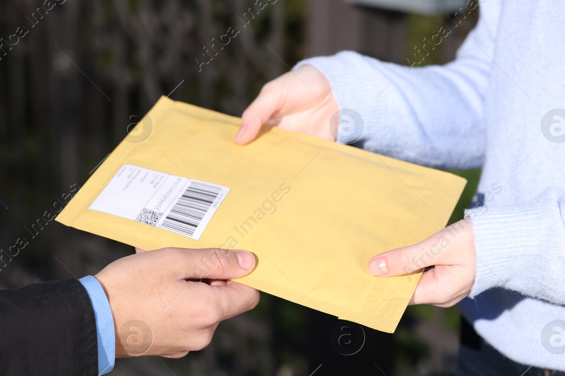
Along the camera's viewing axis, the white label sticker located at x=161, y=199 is 93 centimetres out.
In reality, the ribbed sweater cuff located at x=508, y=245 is 8 centimetres wide.
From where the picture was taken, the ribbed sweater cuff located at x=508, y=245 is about 83 centimetres away.
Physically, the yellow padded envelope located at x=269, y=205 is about 28 centimetres in length.
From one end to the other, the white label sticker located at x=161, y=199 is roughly 10 centimetres.
